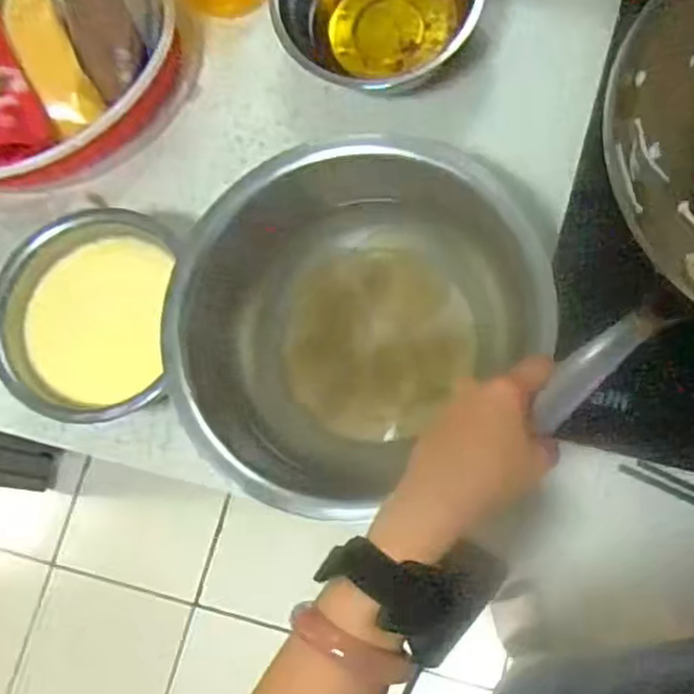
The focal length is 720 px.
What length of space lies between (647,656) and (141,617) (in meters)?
1.431

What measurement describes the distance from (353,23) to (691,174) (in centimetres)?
32.9

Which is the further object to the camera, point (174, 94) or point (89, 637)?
point (89, 637)

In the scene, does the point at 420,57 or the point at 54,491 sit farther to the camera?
the point at 54,491

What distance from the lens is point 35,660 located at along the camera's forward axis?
150.6 cm

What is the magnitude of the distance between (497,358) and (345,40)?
0.314 metres

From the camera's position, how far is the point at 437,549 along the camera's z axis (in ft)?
1.139

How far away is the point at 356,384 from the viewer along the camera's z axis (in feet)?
1.965

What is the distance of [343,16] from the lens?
67.8cm

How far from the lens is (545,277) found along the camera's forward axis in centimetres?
50.2

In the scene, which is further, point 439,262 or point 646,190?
point 439,262

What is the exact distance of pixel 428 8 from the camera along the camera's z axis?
2.168 ft

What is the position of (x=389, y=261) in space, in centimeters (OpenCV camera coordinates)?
(4.3, -6.8, 61.7)

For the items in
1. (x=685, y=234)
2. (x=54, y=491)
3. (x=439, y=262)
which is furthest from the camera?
(x=54, y=491)

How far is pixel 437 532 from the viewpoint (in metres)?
0.352

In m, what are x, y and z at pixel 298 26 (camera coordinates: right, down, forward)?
(-0.028, -0.255, 0.641)

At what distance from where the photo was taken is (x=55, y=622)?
4.990 ft

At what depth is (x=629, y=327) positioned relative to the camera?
1.362 feet

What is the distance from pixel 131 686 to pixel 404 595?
57.43 inches

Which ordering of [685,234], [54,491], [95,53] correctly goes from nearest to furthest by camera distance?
[685,234]
[95,53]
[54,491]

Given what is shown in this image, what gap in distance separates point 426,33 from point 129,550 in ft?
4.321

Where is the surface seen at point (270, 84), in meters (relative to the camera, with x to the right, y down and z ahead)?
(-0.056, -0.226, 0.694)

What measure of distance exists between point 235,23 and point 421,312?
31.7cm
